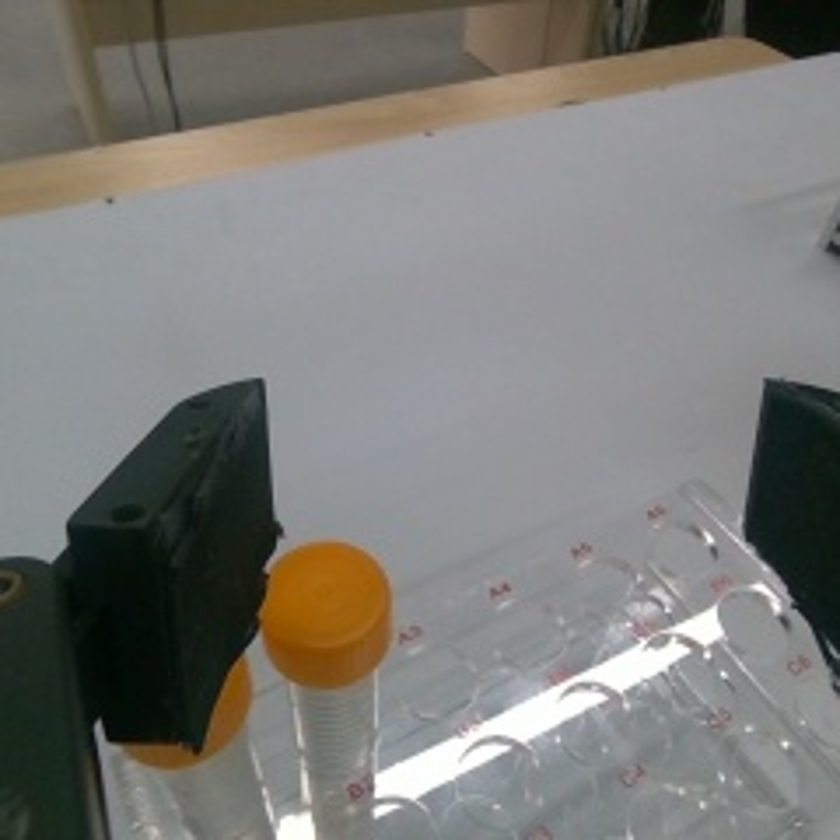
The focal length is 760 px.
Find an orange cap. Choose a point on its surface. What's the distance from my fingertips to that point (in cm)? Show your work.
Where the fingertips would meet: pixel (501, 433), depth ~ 11.2 cm
Orange cap: pixel (327, 603), depth ~ 11.3 cm
Forward = object depth - fingertip depth = 11.3 - 11.2 = 0.1 cm
Right of the fingertips ~ -2.6 cm
Down from the fingertips ~ 2.5 cm
Straight-line distance = sqrt(forward**2 + right**2 + down**2) = sqrt(0.1**2 + (-2.6)**2 + 2.5**2) = 3.6 cm
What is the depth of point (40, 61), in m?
2.18
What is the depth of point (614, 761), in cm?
15.5
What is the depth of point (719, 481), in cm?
30.1
